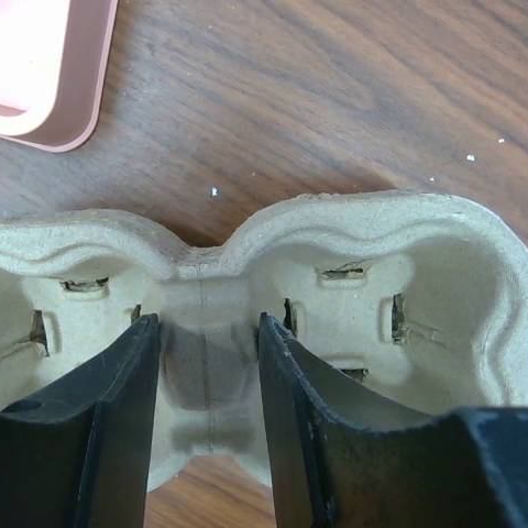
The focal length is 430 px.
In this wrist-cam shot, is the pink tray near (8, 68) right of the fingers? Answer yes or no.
no

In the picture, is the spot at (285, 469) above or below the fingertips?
below

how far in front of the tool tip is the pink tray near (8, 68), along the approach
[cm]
9.9 cm

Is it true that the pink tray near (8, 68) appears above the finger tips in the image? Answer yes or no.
yes

